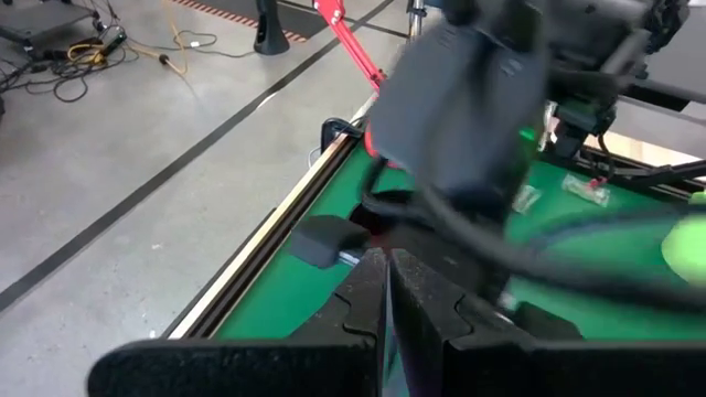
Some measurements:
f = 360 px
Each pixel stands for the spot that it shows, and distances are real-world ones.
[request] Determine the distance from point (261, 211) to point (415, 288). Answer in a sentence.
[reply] The estimated distance from point (415, 288) to point (261, 211) is 1.60 m.
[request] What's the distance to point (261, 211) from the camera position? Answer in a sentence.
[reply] The estimated depth of point (261, 211) from the camera is 1.61 m.
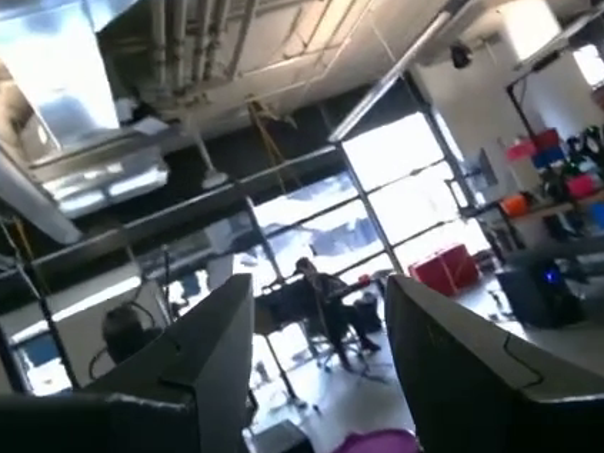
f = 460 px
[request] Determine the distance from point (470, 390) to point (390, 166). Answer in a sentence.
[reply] The estimated distance from point (390, 166) to point (470, 390) is 5.12 m.
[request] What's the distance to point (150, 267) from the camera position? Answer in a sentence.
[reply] The estimated depth of point (150, 267) from the camera is 4.50 m.
